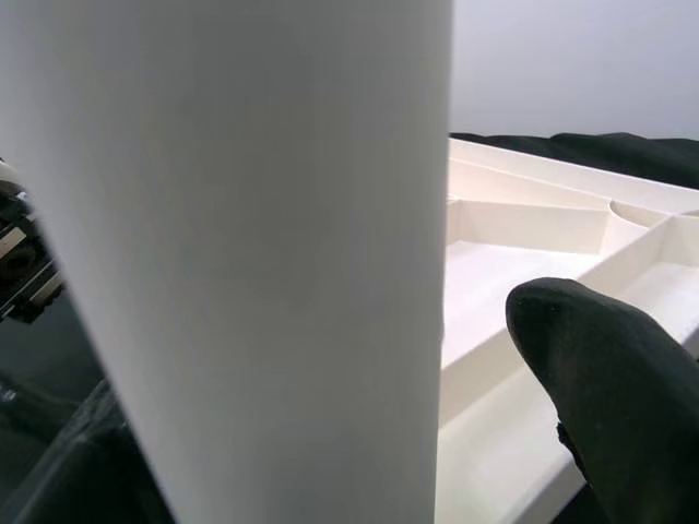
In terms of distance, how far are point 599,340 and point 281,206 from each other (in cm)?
5.6

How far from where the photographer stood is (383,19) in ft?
0.203

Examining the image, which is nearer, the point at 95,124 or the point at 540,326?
the point at 95,124

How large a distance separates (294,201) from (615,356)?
5.5 cm

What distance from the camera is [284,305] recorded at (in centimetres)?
6.7

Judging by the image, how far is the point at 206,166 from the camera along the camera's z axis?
0.213 ft

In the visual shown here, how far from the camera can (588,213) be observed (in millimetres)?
260

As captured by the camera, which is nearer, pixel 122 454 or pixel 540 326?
pixel 122 454

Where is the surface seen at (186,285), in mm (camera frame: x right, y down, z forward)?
(-25, 5, 68)

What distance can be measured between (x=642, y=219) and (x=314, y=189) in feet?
0.816

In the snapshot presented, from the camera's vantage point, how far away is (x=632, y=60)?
17.55 inches

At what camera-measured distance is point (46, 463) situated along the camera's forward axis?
2.40 inches

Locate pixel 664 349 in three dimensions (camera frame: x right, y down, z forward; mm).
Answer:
(48, 14, 67)

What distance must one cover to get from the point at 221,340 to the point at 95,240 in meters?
0.025

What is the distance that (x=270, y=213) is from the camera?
0.067 meters

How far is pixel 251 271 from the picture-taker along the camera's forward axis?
2.61 inches

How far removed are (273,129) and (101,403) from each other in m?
0.049

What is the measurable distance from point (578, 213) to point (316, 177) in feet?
0.796

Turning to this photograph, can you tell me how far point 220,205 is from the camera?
68 millimetres

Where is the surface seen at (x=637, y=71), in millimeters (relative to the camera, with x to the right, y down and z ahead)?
(292, -186, 448)
